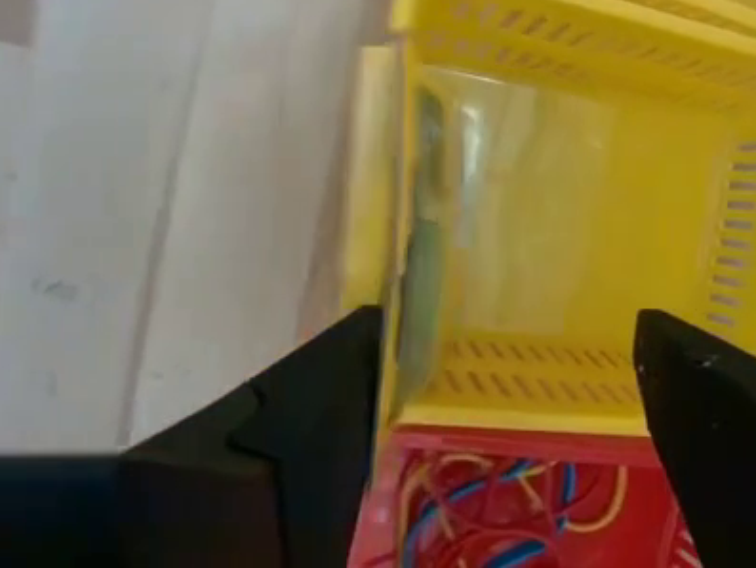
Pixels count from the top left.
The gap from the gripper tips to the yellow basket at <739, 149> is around 0.16 meters.
